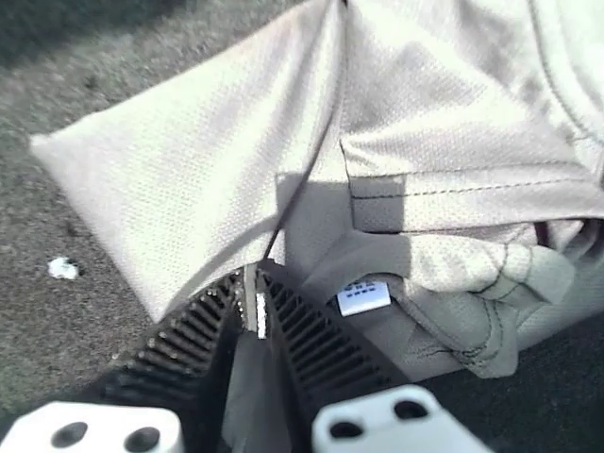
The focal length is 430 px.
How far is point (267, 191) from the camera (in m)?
0.13
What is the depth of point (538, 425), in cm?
18.8
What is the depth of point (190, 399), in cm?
8.2
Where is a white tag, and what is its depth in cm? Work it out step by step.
Pixel: (361, 296)
Edges: (338, 302), (387, 290)
Span in the image = √((387 - 338)² + (302 - 290)²) = 50 px
Physical span ≈ 1.6 cm
Depth = focal length · physical span / span in the image = 430 · 1.6 / 50 = 13.8 cm
